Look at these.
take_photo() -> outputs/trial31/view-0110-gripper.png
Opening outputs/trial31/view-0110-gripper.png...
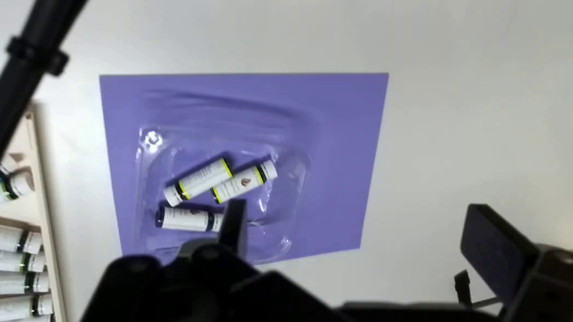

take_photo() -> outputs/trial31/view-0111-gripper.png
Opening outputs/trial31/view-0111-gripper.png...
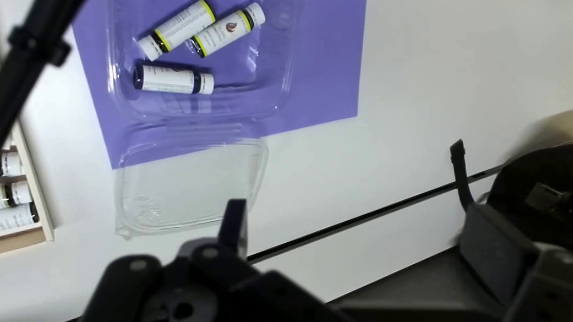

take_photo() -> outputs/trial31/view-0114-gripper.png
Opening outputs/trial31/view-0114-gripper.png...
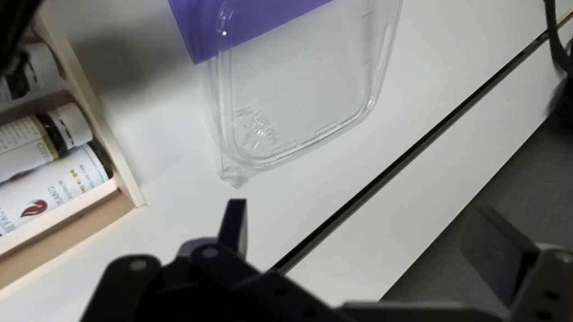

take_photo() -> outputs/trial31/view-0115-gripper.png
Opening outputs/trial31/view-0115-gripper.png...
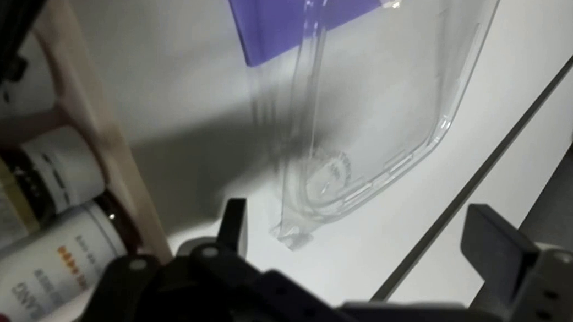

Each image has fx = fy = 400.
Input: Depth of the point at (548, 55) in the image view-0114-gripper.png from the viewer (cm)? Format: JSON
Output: {"answer_cm": 64.8}
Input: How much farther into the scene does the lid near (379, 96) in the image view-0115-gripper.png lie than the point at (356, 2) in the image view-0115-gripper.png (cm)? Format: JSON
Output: {"answer_cm": 3.3}
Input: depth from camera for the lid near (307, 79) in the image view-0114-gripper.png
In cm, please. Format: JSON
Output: {"answer_cm": 32.8}
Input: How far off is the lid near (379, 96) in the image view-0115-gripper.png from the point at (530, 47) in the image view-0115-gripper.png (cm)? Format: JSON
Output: {"answer_cm": 27.3}
